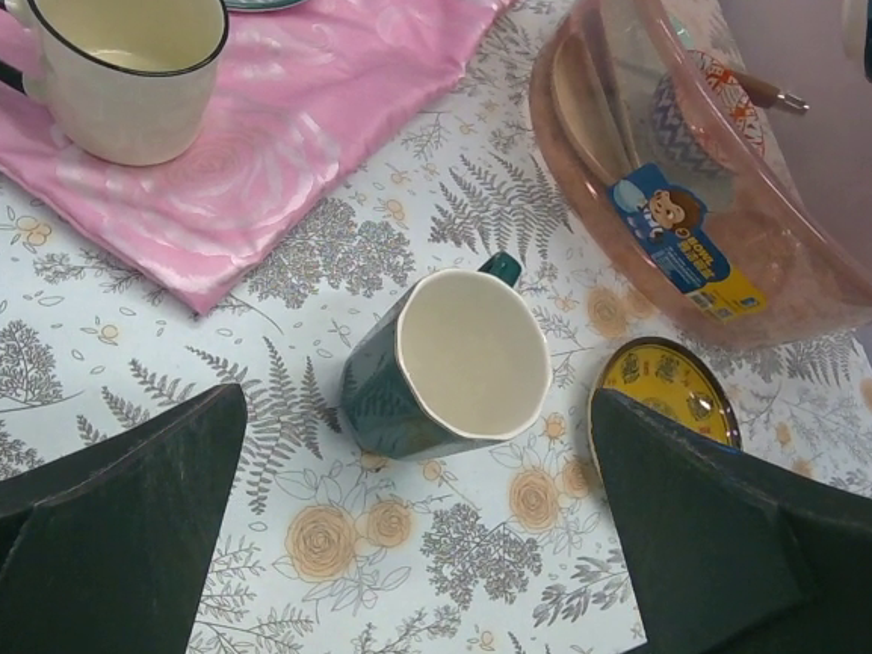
If every pixel's x is replaced by the image width minus x, which side of the cream mug located at [129, 33] does the green mug located at [449, 376] land on, right or left?
Left

If a horizontal line swept down the image from its top edge, which would it touch first, the cream mug located at [129, 33] or the green mug located at [449, 376]?
The cream mug

